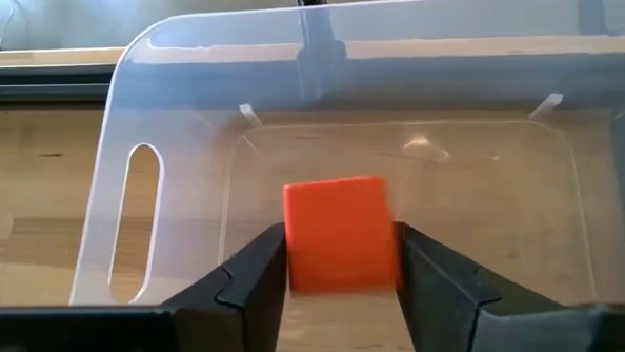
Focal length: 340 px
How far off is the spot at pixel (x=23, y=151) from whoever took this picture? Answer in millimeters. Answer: The camera is 217 mm from the spot at pixel (x=23, y=151).
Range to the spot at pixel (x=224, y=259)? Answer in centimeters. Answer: 18.0 cm or so.
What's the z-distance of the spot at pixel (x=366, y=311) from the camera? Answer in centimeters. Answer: It's 16.4 cm away.
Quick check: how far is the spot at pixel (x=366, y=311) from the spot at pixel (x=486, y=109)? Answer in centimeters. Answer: It's about 11.8 cm.
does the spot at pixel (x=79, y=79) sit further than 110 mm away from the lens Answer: Yes.
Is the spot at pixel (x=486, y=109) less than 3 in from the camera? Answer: No.
